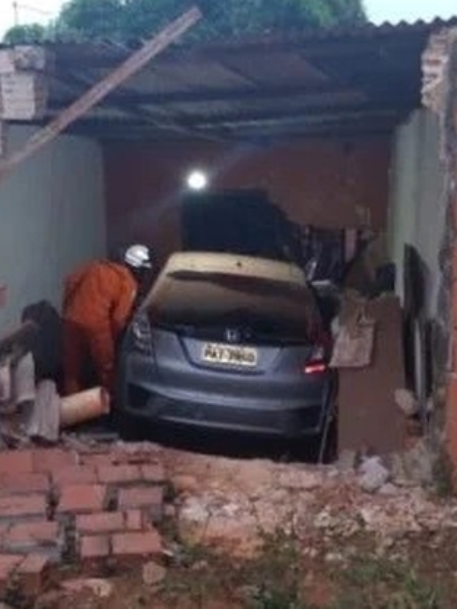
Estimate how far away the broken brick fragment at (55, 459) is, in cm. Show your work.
Edge pixels: (32, 460), (79, 460)
Actual size: about 26.1 cm
Apparent size = 79 - 32 = 47 px
Focal length: about 820 px
Distance = focal length * actual size / apparent size = 820 * 26.1 / 47 = 455.4 cm
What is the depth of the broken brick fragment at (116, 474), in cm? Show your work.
Edge pixels: (97, 476), (140, 473)
Actual size: about 23.2 cm
Apparent size = sqrt((140 - 97)^2 + (476 - 473)^2) = 43 px
Distance = focal length * actual size / apparent size = 820 * 23.2 / 43 = 442.4 cm
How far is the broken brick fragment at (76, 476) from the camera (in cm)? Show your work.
Edge pixels: (51, 478), (95, 472)
Actual size: about 23.7 cm
Apparent size = sqrt((95 - 51)^2 + (478 - 472)^2) = 44 px
Distance = focal length * actual size / apparent size = 820 * 23.7 / 44 = 441.7 cm
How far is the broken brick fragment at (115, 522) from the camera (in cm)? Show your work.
Edge pixels: (74, 525), (146, 519)
Actual size: about 34.9 cm
Apparent size = sqrt((146 - 74)^2 + (525 - 519)^2) = 72 px
Distance = focal length * actual size / apparent size = 820 * 34.9 / 72 = 397.5 cm
